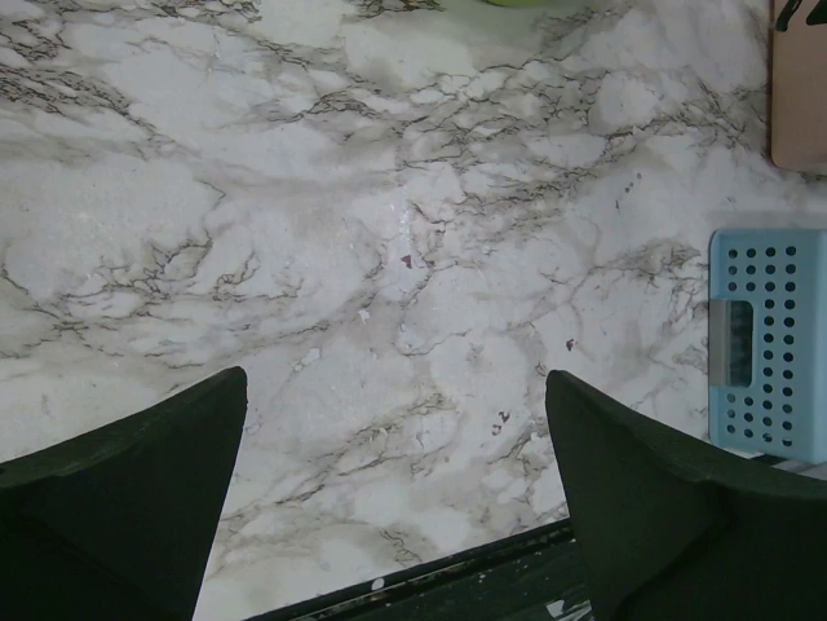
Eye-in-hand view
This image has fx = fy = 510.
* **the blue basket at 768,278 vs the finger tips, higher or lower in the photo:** higher
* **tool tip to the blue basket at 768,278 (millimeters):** 419
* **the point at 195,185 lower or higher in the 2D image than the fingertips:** higher
